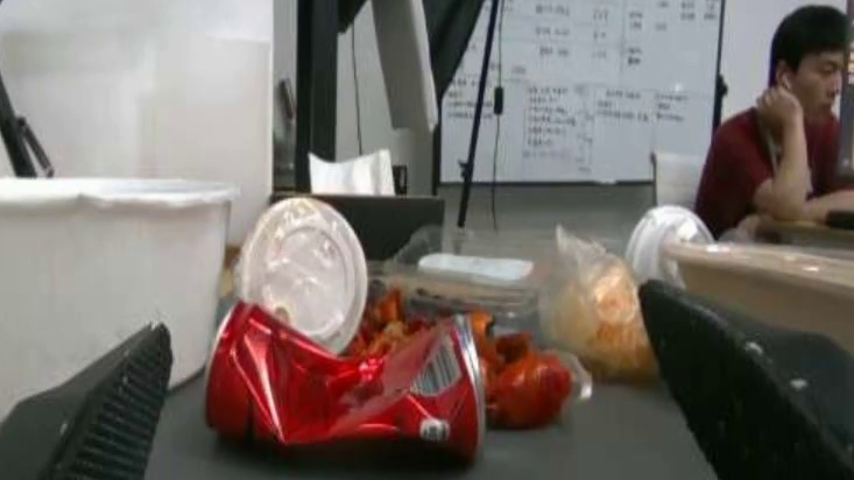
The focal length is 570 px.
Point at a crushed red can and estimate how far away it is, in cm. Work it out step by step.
Position in the image: (282, 392)
Endpoints: (207, 369), (482, 390)
Apparent size = √((482 - 207)² + (390 - 369)²) = 276 px
Real size ≈ 12.8 cm
Depth = focal length · real size / apparent size = 570 · 12.8 / 276 = 26.4 cm
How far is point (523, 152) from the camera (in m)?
2.724
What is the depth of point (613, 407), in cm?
34.1
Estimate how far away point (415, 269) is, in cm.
59.0
